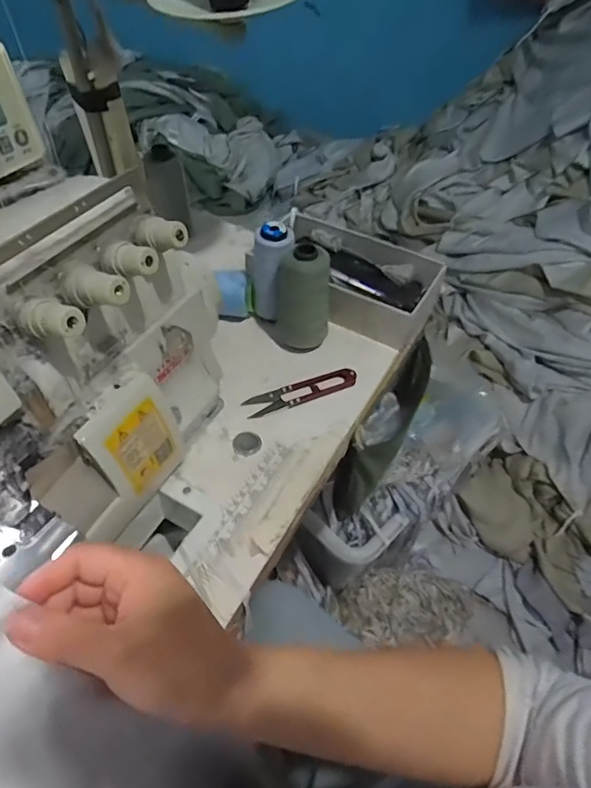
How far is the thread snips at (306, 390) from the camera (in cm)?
51.1
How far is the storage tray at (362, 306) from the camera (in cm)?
59.7
